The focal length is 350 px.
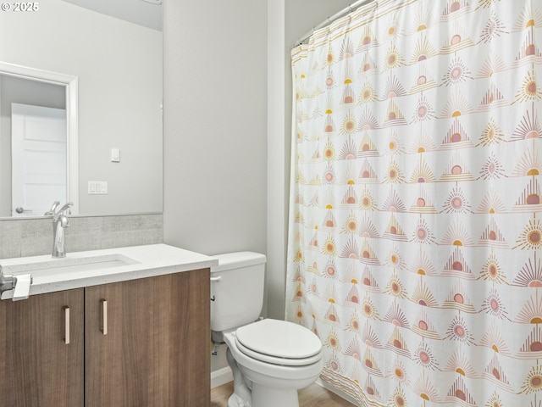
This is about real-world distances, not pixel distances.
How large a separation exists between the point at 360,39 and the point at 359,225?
0.92m

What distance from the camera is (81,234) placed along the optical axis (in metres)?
1.66

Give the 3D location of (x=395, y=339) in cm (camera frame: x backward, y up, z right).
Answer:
(-156, -61, 56)

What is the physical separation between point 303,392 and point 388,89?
5.57ft

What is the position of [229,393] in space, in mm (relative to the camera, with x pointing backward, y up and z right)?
(-2006, -1099, -237)

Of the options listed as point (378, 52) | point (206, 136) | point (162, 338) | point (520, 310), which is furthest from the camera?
point (206, 136)

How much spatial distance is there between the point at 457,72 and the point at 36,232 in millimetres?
1872

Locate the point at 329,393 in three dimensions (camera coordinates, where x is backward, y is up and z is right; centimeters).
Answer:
(-200, -109, 34)

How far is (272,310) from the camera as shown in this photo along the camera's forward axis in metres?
2.32

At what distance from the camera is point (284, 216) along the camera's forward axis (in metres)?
2.20

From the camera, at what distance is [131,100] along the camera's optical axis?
1.77 m

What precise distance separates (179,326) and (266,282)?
988mm

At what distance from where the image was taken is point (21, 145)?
1516mm

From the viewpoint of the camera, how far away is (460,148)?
4.34ft

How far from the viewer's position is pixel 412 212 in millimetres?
1478

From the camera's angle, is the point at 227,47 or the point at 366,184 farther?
the point at 227,47

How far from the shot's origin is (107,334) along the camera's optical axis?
1.25 m

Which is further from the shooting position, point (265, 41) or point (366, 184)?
point (265, 41)

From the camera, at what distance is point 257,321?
196cm

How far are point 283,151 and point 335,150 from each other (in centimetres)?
43

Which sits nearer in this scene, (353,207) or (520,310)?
(520,310)

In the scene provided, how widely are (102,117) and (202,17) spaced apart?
82cm

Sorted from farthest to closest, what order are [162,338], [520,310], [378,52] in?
[378,52], [162,338], [520,310]
